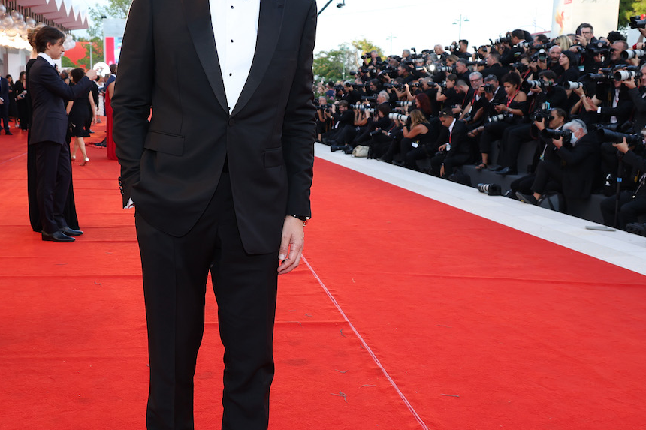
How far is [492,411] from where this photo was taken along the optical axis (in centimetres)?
304

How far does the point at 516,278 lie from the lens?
5.26 metres

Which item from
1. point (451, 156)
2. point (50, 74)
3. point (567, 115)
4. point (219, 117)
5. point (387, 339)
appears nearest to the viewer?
point (219, 117)

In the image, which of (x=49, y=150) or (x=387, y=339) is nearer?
(x=387, y=339)

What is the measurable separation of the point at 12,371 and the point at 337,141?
1400cm

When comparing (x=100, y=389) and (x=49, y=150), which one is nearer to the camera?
(x=100, y=389)

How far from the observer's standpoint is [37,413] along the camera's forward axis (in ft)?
9.11

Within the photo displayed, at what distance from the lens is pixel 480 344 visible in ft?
12.6

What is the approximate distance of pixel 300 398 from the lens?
3.05 meters

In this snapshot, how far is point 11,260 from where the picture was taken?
17.1 ft

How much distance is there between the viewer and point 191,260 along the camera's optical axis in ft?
6.48

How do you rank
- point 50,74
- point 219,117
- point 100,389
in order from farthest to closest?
point 50,74 → point 100,389 → point 219,117

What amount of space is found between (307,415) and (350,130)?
45.5 feet

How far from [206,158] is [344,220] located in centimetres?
558

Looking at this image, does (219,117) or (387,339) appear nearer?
(219,117)

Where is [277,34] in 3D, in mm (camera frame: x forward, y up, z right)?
(1954, 457, -116)

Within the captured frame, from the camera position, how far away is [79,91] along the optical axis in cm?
557

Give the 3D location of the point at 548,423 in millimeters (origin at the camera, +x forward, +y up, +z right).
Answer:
(2967, -760, 813)

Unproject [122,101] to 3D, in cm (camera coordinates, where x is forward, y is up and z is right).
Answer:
(193, 29, -51)

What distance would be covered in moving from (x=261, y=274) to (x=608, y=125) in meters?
6.95

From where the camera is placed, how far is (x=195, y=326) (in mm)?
2078

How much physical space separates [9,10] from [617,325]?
70.9ft

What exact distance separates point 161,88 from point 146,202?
0.30m
